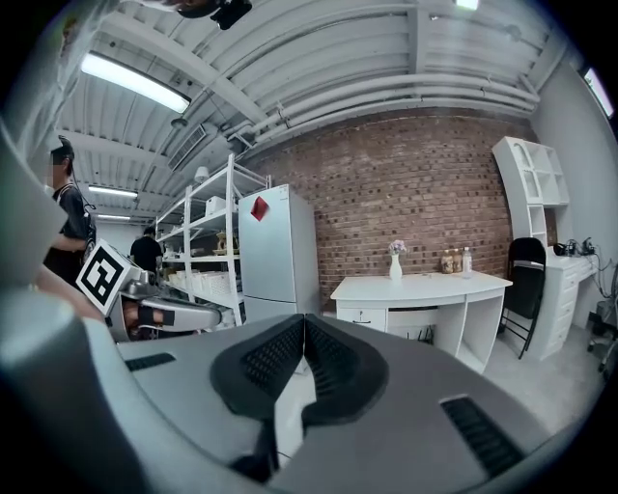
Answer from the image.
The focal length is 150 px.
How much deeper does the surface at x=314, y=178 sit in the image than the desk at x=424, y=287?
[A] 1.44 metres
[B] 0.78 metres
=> [B] 0.78 metres
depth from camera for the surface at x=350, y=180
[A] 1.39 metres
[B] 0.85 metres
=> [A] 1.39 metres
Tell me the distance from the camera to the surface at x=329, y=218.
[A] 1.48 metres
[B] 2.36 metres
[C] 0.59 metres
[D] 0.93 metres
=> [A] 1.48 metres
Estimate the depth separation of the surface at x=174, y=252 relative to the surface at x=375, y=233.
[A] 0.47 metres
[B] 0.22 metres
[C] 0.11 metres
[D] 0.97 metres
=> [D] 0.97 metres
